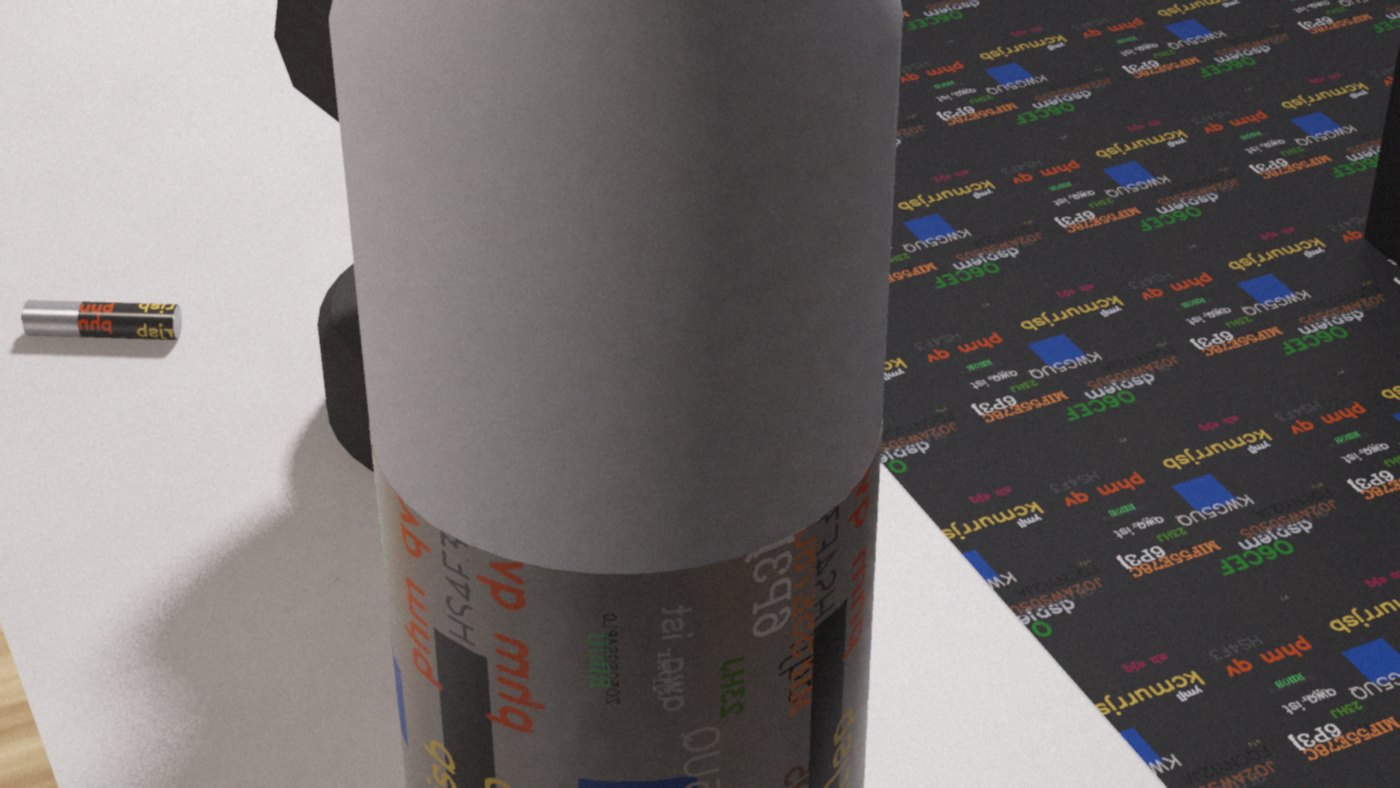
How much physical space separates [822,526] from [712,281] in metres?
0.060

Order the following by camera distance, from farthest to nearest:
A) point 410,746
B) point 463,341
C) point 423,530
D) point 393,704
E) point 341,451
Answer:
point 341,451 → point 393,704 → point 410,746 → point 423,530 → point 463,341

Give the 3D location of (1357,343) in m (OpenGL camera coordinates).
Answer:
(0.598, 0.046, -2.262)

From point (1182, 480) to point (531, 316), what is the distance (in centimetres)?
178.9

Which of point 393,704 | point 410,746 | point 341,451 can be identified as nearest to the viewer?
point 410,746

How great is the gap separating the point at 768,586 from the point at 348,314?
0.941 ft

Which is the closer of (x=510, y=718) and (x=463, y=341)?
(x=463, y=341)

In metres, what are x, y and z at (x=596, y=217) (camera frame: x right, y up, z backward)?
(-0.015, 0.025, -0.354)

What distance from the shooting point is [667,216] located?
0.355 metres

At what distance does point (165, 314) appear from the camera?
0.710 m

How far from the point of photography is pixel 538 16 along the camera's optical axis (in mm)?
346

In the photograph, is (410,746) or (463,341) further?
(410,746)

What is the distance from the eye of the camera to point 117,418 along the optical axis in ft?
2.252

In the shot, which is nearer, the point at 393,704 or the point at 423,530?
the point at 423,530

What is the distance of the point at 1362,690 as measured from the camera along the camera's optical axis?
1890 mm

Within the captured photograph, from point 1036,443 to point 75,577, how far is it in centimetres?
157.6

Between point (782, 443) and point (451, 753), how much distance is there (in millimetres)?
91

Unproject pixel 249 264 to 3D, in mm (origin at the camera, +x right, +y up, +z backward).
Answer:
(-136, 39, -749)

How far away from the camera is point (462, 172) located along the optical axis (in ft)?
1.167

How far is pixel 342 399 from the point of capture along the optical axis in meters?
0.656

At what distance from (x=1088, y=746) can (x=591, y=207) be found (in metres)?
0.275

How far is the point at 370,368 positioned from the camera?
40.4 centimetres

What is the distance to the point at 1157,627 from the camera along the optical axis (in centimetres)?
194.9
